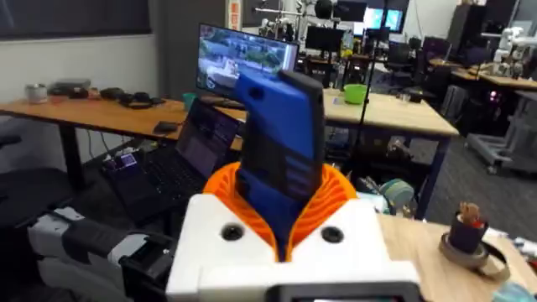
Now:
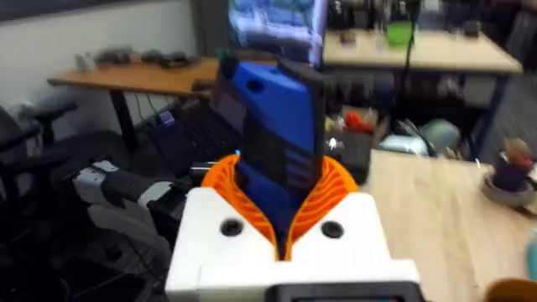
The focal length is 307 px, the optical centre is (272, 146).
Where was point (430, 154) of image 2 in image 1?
[390, 212]
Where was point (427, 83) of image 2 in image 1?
[379, 142]
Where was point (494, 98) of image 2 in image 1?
[435, 160]
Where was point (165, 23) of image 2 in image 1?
[129, 62]
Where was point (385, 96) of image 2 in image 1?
[341, 151]
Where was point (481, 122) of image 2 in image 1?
[426, 182]
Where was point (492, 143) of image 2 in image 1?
[435, 200]
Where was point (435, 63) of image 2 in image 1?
[386, 124]
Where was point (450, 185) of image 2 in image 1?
[413, 244]
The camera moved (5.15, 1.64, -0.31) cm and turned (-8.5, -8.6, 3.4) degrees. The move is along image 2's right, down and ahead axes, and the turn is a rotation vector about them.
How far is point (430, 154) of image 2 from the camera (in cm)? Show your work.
Match in image 1: (390, 212)
Lens distortion: small
Without the rotation = (390, 212) rotated by (8.5, 8.6, -3.4) degrees = (446, 160)
Shift in x = 446 - 430 = 16 px
Pixels from centre = 446 - 272 = 174 px
Depth = (focal length * move right - pixels from centre * move ahead) / shift = (307 * 5.15 - 174 * (-0.31)) / 16 = (1581.05 - (-53.94)) / 16 = 1634.99 / 16 = 102.2 cm
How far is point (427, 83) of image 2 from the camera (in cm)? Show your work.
Match in image 1: (379, 142)
Lens distortion: small
Without the rotation = (379, 142) rotated by (8.5, 8.6, -3.4) degrees = (434, 86)
Shift in x = 434 - 427 = 7 px, too small to triangulate
Depth by eye ~ 246.1 cm
